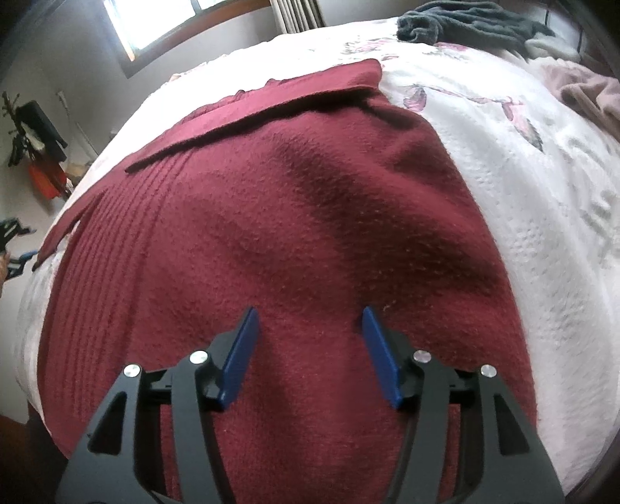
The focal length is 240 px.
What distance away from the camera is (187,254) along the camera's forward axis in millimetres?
147

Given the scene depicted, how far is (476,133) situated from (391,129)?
80 mm

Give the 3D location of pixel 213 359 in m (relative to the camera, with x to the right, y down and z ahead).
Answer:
(-0.035, 0.037, 0.074)

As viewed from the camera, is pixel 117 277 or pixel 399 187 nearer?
pixel 399 187

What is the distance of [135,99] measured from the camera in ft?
4.579

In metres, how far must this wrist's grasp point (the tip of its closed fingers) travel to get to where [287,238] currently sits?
0.049

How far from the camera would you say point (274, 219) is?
0.479ft

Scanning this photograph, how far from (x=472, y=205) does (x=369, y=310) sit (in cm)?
8.7

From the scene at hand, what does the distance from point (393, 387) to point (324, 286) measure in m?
0.060

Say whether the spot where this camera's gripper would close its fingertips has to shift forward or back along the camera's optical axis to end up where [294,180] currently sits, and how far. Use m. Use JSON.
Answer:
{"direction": "forward", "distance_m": 0.031}

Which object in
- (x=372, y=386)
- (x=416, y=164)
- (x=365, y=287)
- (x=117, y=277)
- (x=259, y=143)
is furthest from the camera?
(x=259, y=143)

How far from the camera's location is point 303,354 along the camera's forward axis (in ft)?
0.322

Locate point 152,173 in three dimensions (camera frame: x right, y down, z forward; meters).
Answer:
(-0.206, -0.104, 0.245)

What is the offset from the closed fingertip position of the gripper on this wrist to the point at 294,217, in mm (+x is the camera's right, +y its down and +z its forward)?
(-11, -59, 13)

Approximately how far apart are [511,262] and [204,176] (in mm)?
244

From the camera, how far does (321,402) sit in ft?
0.281

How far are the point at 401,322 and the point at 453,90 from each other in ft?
0.928

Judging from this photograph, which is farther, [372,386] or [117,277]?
[117,277]

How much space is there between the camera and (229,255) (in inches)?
5.42

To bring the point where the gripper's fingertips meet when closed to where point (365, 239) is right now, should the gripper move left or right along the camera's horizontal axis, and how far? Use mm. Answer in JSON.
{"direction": "right", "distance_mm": 28}

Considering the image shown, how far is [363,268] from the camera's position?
0.380 ft

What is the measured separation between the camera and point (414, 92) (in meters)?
0.208

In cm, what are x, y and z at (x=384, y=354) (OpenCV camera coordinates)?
(2.7, 3.7, 7.9)

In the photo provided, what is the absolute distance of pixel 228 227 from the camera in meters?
0.151

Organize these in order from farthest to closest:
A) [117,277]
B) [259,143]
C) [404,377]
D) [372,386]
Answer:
[259,143]
[117,277]
[372,386]
[404,377]

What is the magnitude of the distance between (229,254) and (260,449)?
10.9 cm

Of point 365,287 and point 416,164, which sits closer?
point 365,287
